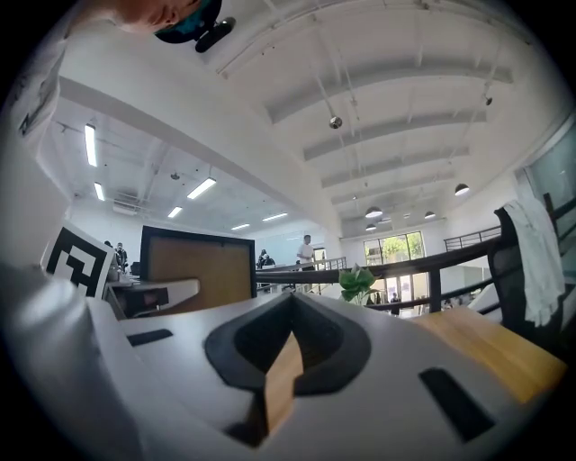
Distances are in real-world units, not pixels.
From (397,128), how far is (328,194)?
123.92 inches

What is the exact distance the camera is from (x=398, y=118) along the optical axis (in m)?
2.064

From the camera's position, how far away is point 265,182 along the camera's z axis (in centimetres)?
184.1

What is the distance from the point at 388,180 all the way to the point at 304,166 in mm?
3174

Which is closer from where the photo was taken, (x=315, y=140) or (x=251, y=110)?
(x=251, y=110)

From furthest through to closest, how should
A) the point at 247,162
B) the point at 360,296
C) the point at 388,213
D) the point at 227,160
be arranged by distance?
the point at 388,213, the point at 247,162, the point at 227,160, the point at 360,296

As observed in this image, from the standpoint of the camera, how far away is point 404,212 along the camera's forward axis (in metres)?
5.035

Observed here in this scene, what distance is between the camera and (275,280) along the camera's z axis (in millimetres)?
933

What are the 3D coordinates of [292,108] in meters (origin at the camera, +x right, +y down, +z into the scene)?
(0.008, -2.093, 1.958)

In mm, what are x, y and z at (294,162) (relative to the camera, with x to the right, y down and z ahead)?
(73, -1481, 2956)

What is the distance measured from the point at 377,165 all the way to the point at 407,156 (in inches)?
38.76

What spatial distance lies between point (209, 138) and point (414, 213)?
7.353m

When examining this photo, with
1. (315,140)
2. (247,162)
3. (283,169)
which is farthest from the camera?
(315,140)

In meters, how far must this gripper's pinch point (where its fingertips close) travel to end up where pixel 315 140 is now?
3.554

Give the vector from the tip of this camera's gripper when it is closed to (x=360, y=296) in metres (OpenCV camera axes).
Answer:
(0.253, 0.196, 0.318)

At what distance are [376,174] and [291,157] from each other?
2832mm

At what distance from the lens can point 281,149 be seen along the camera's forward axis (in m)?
2.474

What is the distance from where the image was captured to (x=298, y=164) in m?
3.153

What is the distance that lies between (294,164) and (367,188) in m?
3.316

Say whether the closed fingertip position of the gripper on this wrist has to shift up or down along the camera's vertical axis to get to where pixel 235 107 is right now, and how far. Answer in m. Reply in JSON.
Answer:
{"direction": "up", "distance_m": 1.711}

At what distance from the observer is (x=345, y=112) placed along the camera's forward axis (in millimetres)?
2106

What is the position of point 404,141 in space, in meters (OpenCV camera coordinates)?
(2.952, -2.225, 2.591)

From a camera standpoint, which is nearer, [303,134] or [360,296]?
[360,296]

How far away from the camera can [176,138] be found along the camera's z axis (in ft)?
2.877

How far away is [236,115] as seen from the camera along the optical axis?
1.459 metres

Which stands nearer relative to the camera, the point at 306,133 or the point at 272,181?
the point at 272,181

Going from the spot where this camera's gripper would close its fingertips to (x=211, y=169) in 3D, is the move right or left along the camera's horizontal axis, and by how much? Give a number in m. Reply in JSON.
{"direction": "left", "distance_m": 2.023}
